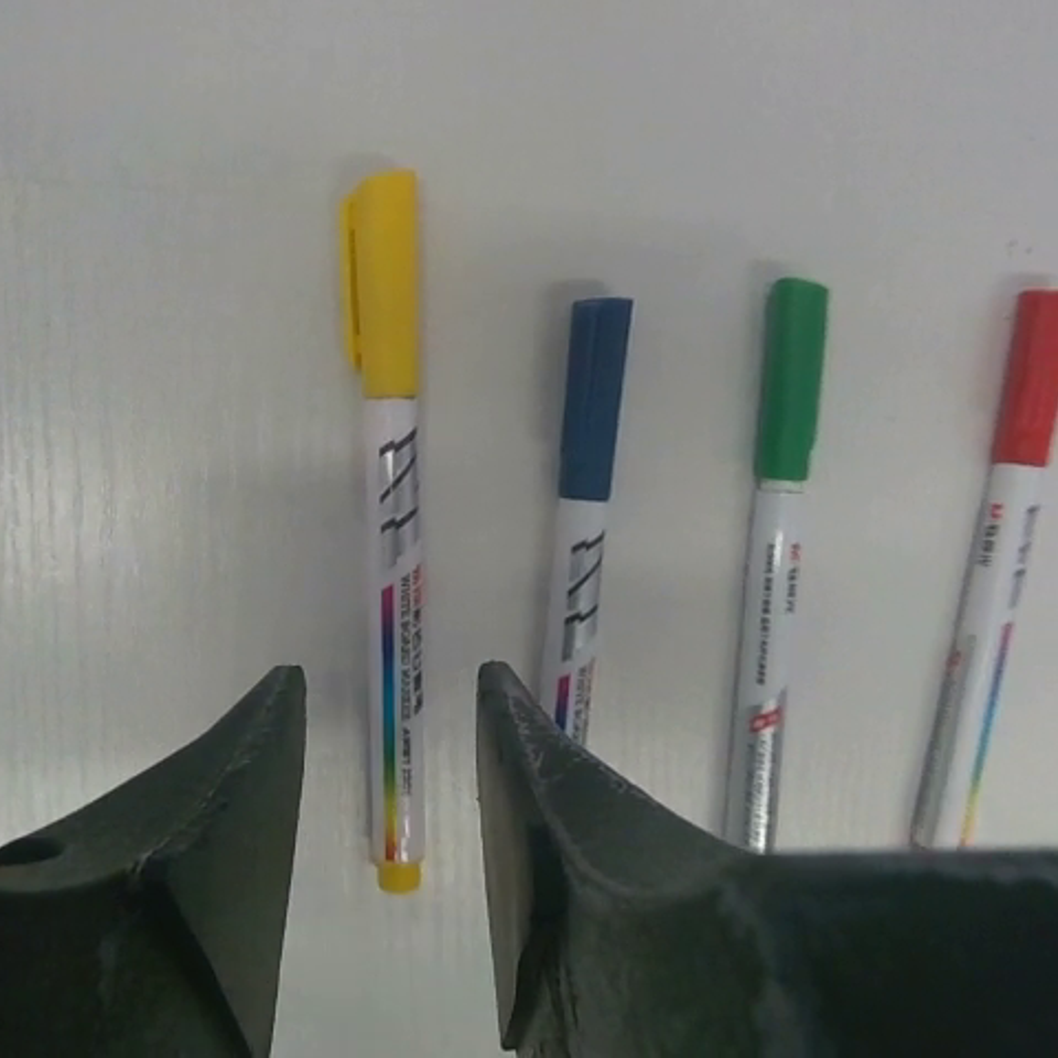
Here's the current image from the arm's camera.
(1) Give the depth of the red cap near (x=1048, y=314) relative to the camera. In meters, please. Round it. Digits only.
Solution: 0.19
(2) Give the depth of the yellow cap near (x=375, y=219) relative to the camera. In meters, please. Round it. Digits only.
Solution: 0.16
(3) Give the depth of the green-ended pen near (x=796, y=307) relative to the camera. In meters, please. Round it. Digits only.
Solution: 0.18
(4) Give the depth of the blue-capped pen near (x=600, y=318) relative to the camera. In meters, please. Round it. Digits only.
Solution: 0.17
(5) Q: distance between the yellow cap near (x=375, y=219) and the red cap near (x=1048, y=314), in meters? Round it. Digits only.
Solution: 0.15
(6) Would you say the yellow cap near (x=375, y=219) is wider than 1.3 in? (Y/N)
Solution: N
